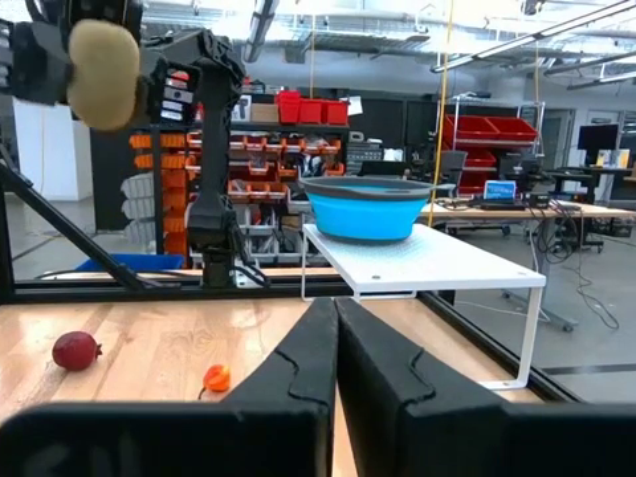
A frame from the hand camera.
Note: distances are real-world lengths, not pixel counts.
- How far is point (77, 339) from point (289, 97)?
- 1.922 m.
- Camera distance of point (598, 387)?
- 2.142 m.
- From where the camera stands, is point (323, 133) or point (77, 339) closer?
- Point (77, 339).
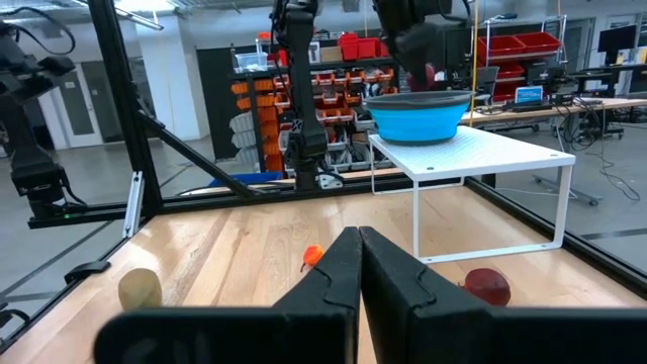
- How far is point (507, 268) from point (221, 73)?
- 4.142 m.
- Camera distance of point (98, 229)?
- 2.868 m.
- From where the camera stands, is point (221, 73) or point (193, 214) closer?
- Point (193, 214).
